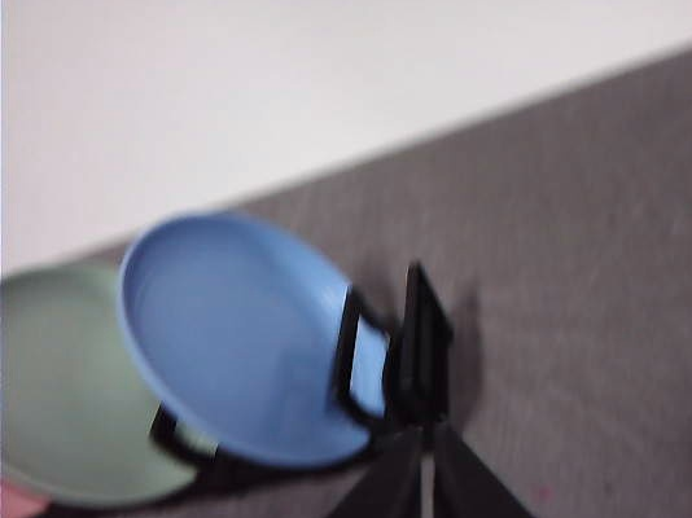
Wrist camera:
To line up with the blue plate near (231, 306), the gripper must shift left.
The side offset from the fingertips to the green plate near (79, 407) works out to 10 in to the left.
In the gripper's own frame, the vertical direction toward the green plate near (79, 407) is down.
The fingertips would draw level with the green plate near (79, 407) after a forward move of 10 in.
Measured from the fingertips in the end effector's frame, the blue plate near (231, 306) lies 5 in to the left, 3 in down and 11 in forward.
